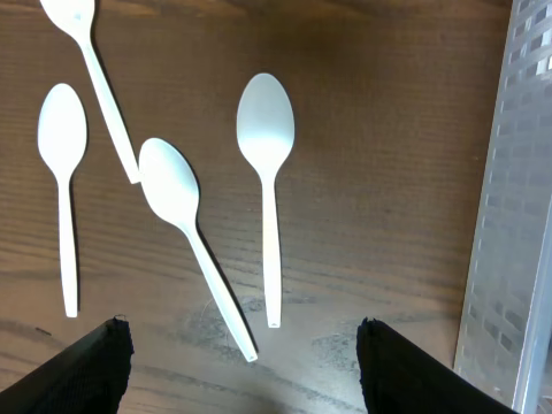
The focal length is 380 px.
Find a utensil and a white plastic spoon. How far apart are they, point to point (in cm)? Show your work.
Utensil: at (266, 130), depth ≈ 24.3 cm
White plastic spoon: at (61, 124), depth ≈ 26.3 cm
Difference across the image ≈ 14.3 cm
Depth difference = 26.3 − 24.3 = 2.0 cm
Straight-line distance = √(difference across the image² + depth difference²) = √(14.3² + 2.0²) = 14.4 cm
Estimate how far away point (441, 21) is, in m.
0.223
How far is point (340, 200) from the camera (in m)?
0.243
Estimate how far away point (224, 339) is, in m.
0.265
